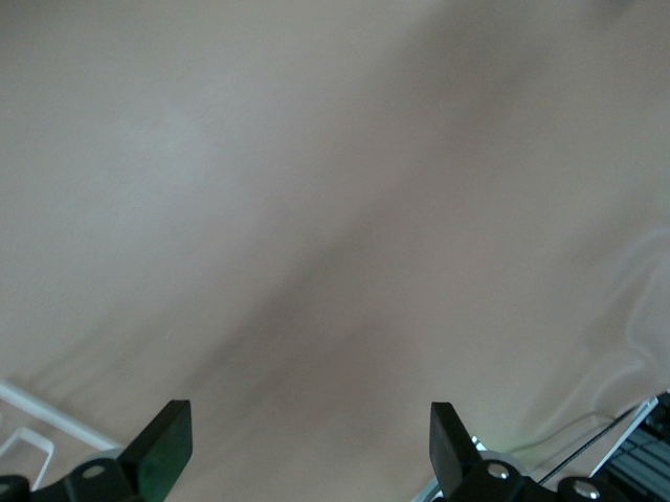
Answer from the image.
### For this image, determine the depth of the point at 203,74. Give it in mm. Use a full sentence.
The camera sees the point at 203,74 at a depth of 467 millimeters.

### Tell me the distance between the camera and the rack @ 42,416. Give it in mm. Use a full sentence.
Along the camera's viewing axis, the rack @ 42,416 is 473 millimeters out.

### Give me the depth of the point at 224,87. Give it in mm. Use a full sentence.
The estimated depth of the point at 224,87 from the camera is 475 millimeters.

